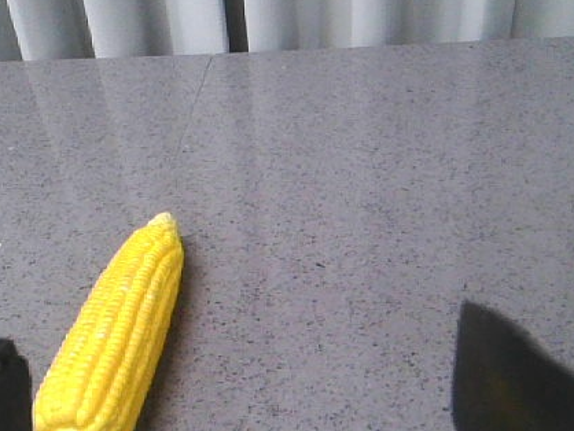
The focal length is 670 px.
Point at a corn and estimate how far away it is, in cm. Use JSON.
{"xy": [117, 343], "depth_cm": 33.4}
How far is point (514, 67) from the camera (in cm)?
65.1
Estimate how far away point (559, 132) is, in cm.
54.7
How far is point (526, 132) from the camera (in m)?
0.551
